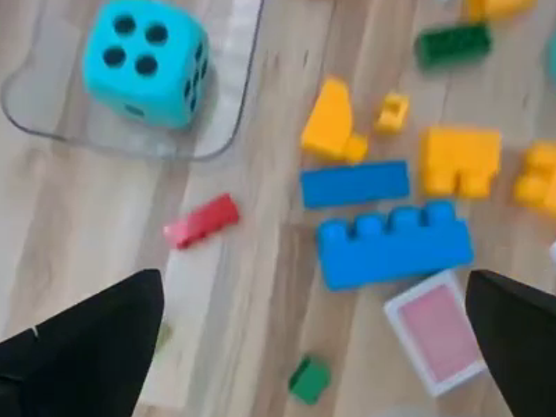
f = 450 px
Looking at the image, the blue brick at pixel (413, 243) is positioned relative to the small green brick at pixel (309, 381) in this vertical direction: up.
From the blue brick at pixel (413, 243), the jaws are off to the left as seen in the photo.
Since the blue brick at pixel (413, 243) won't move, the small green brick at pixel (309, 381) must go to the right in the image to meet it.
